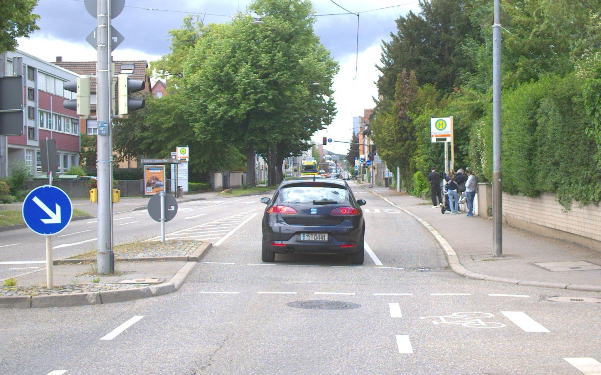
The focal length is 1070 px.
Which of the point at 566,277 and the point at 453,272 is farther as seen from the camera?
the point at 453,272

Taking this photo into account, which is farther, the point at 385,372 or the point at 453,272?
the point at 453,272

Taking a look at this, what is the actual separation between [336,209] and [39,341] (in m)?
7.81

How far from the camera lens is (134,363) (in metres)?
8.75

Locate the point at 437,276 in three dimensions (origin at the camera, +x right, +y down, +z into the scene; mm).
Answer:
(2150, 1419, 16553)

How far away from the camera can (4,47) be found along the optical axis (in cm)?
2929

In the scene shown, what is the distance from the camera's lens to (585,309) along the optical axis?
1238 cm

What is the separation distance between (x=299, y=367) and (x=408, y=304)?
424 centimetres

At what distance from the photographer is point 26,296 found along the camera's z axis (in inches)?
492

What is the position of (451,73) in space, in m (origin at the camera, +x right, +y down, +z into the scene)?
(10.62, -7.62, 74.59)

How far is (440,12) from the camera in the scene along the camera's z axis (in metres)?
74.8

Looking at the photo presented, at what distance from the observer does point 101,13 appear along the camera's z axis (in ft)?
51.7

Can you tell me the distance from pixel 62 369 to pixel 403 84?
224ft

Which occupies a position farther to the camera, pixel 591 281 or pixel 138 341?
pixel 591 281

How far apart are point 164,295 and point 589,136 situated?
28.9 ft

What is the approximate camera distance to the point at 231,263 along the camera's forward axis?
59.1 feet

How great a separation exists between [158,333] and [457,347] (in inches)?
111

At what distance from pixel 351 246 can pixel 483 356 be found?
803 centimetres

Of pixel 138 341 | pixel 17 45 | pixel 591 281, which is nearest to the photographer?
pixel 138 341

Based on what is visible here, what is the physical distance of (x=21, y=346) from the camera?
31.7 feet

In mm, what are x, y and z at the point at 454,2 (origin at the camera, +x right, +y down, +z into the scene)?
(10980, -12648, 75294)

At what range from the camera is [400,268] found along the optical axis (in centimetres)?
1769

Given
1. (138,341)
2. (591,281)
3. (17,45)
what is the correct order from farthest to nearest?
(17,45) → (591,281) → (138,341)
